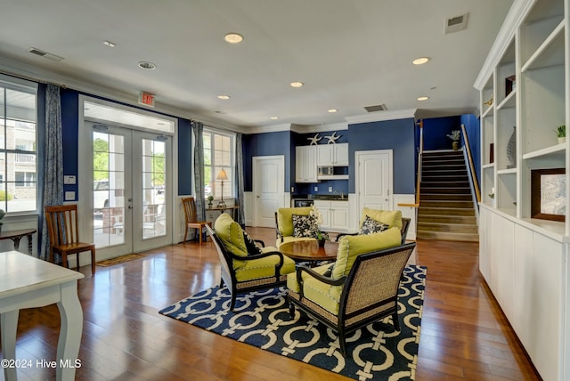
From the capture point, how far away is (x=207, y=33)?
2.99 metres

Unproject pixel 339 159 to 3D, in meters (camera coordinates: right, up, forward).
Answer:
(1.48, 0.83, 7.72)

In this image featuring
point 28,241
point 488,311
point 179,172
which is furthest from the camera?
point 179,172

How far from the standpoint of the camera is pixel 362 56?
3.60 meters

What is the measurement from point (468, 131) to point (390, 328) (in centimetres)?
765

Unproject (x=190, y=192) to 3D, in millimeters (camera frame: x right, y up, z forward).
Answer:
(-2169, -51, 6516)

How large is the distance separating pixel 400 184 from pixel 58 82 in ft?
21.6

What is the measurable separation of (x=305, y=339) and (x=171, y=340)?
1126 mm

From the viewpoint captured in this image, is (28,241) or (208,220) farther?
(208,220)

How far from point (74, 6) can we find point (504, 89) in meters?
4.42

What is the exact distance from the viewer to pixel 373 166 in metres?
6.82

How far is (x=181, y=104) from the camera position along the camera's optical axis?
5750mm

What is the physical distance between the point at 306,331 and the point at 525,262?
1816 millimetres

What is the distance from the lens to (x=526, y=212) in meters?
2.41

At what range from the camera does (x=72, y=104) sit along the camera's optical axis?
4.37 m

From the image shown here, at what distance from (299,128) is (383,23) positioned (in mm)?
5384

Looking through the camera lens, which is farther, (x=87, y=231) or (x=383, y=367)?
(x=87, y=231)

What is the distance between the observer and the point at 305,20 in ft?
9.15

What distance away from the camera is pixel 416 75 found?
4.22m

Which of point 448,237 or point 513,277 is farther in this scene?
point 448,237

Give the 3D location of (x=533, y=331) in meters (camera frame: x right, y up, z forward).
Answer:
(1.74, -0.99, 2.00)

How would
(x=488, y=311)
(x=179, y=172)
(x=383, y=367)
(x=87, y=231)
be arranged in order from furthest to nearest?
(x=179, y=172) > (x=87, y=231) > (x=488, y=311) > (x=383, y=367)

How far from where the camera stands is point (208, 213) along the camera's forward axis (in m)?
7.20
